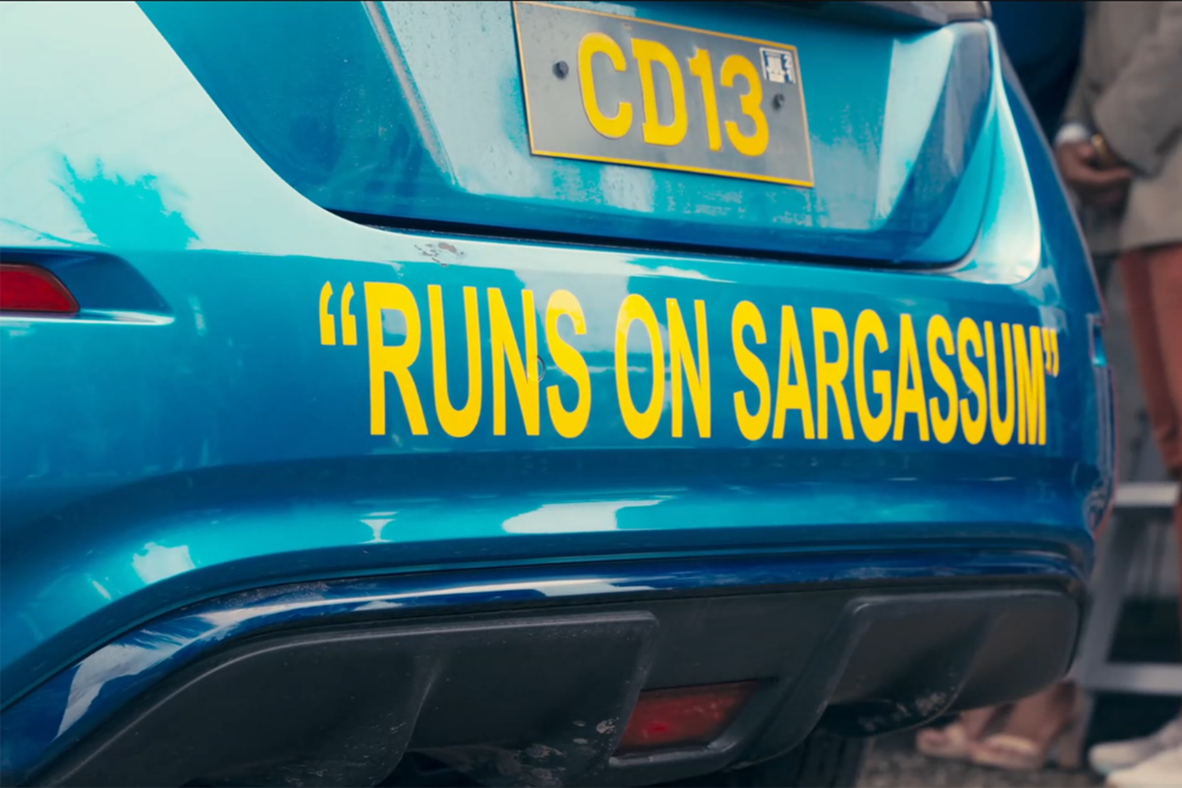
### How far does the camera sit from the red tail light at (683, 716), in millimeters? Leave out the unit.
2238

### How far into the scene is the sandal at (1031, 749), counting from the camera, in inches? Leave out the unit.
126.5

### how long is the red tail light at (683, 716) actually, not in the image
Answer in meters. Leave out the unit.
0.163

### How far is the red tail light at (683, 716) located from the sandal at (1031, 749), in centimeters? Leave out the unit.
116.0

